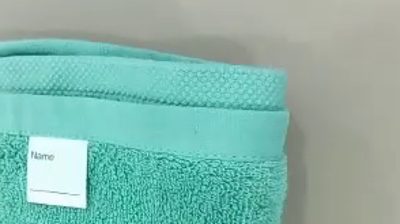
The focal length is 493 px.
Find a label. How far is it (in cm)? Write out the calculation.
Location: (57, 172)
Opposite edges: (56, 206), (57, 139)
Size in pixels = √((57 − 56)² + (206 − 139)²) = 67 px
Real size ≈ 3.0 cm
Depth = focal length × real size / size in pixels = 493 × 3.0 / 67 = 22.1 cm
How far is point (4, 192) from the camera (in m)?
0.228
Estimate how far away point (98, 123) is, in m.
0.209
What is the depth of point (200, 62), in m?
0.204
